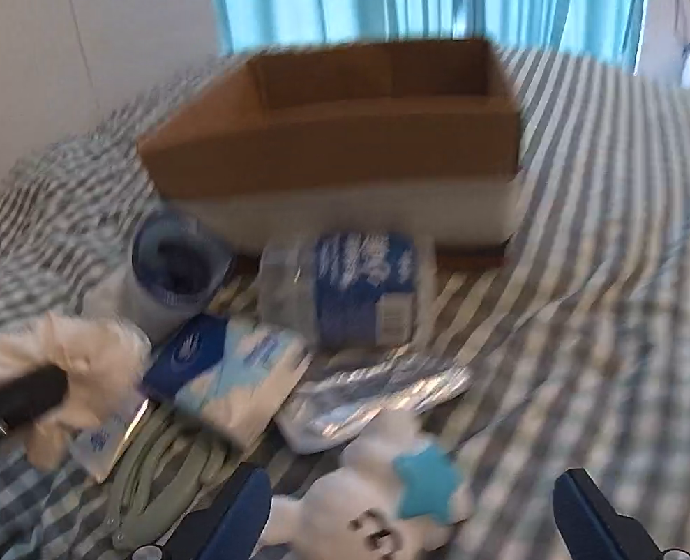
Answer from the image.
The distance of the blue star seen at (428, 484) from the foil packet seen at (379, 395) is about 5.9cm.
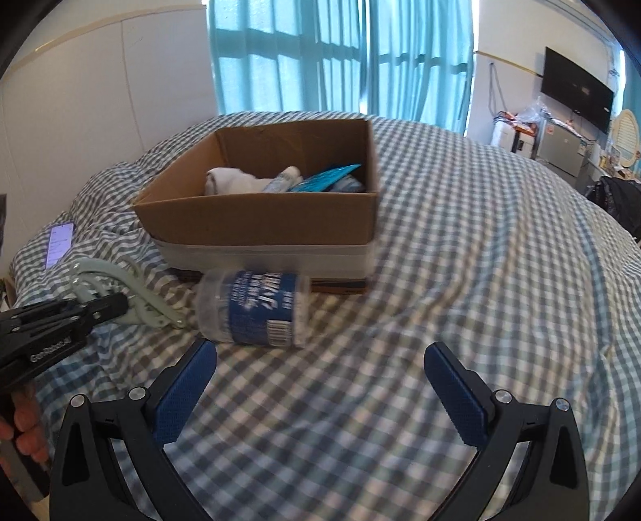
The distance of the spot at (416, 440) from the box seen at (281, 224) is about 17.7cm.
